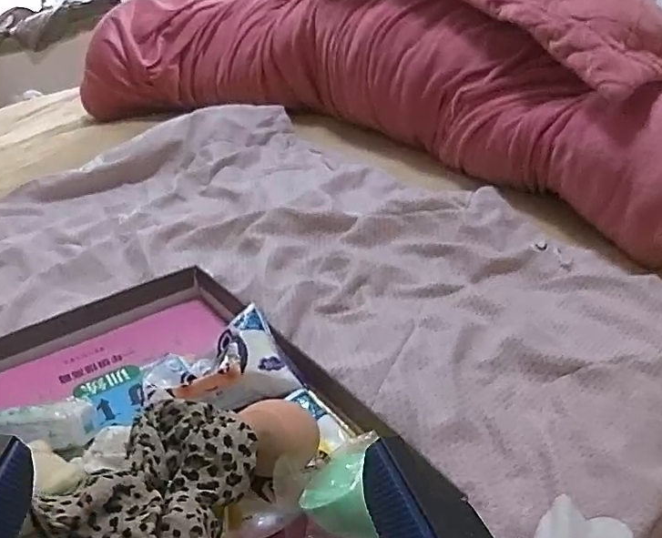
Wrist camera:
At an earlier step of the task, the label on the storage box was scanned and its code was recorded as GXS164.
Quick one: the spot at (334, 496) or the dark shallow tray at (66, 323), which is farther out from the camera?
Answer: The farther one is the dark shallow tray.
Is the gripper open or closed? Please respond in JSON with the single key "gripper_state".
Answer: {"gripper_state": "open"}
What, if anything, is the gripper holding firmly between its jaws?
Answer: The gripper does not appear to be holding anything firmly between its jaws.
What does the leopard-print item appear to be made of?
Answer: The leopard-print item appears to be made of fabric.
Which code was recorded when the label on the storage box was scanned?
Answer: The code recorded from the label on the storage box was GXS164.
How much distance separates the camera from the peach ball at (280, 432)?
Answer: It's about 255 millimetres away.
